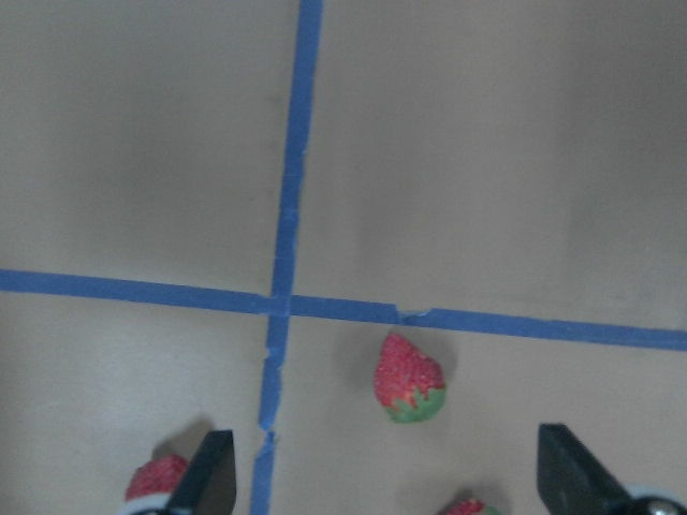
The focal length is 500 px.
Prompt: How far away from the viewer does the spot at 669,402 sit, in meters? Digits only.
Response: 0.244

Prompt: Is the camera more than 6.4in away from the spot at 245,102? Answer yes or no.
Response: yes

